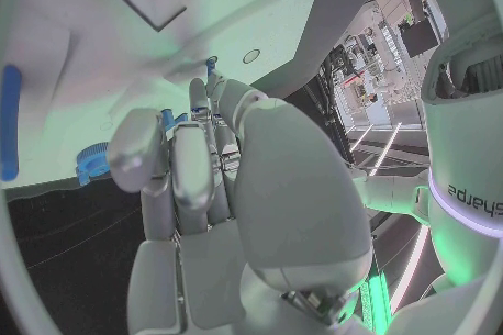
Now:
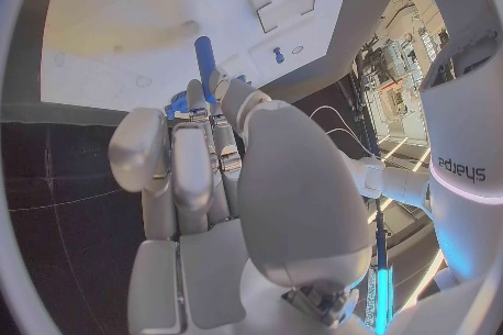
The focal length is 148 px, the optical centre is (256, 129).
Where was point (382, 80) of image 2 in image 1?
[345, 75]
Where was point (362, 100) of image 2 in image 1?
[332, 103]
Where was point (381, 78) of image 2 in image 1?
[344, 73]
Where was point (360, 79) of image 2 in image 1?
[329, 80]
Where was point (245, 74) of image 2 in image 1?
[174, 106]
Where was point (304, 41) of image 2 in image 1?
[264, 42]
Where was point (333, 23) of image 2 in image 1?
[308, 12]
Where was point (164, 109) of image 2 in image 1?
[79, 169]
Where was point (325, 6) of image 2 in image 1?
out of view
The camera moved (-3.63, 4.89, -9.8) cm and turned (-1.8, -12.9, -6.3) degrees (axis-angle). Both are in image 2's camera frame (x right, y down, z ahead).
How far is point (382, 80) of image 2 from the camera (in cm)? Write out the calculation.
Match in image 1: (345, 75)
Lens distortion: too large to triangulate
Depth by eye ≈ 238.6 cm
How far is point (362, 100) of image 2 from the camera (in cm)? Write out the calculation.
Match in image 1: (332, 103)
Lens distortion: too large to triangulate
Depth by eye ≈ 67.1 cm
